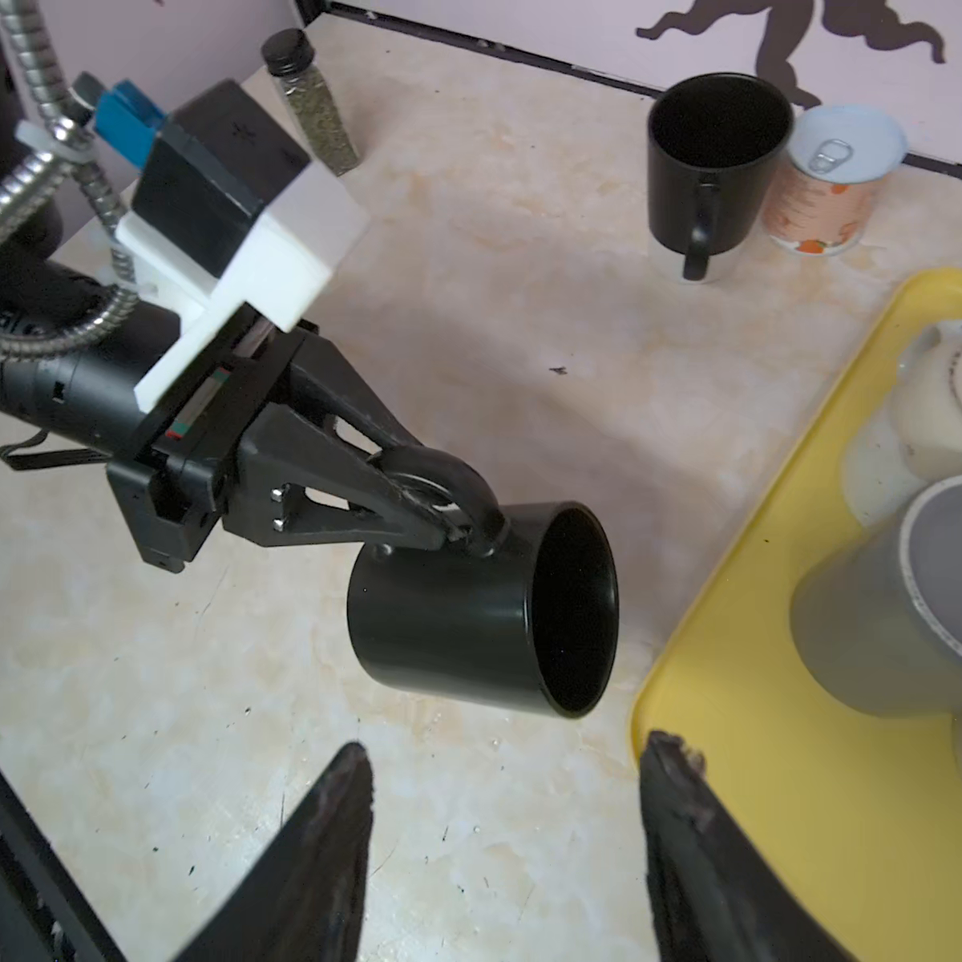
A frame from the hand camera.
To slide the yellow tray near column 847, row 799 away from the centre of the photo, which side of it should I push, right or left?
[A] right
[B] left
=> B
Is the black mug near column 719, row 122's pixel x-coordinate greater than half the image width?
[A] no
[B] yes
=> B
